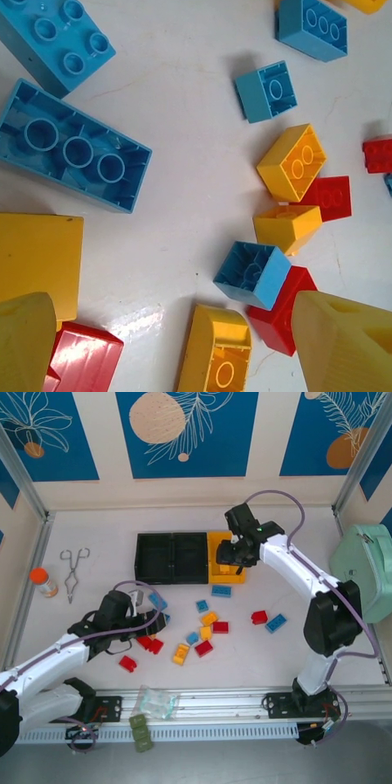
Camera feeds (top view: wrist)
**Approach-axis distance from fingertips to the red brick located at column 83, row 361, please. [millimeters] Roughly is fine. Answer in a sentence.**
The red brick located at column 83, row 361 is 28 mm ahead.

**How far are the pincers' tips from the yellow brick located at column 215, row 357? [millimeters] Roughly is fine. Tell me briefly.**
Around 107 mm, I'd say.

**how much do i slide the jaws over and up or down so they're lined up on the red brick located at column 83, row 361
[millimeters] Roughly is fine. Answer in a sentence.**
Correction is 37 mm left and 59 mm down.

